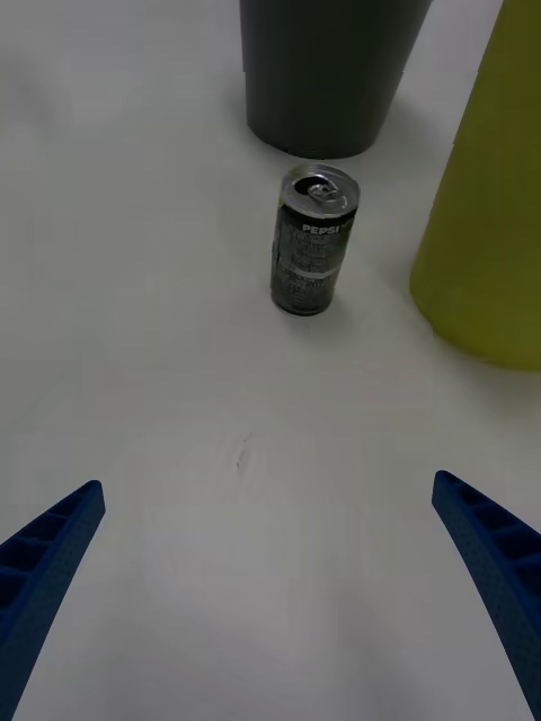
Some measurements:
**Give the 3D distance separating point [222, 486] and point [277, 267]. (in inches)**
6.2 in

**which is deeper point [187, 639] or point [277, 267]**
point [277, 267]

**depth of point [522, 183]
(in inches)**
9.3 in

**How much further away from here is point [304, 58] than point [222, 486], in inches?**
4.5 in

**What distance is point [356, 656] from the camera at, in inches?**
9.1 in

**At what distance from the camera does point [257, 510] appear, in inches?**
10.5 in

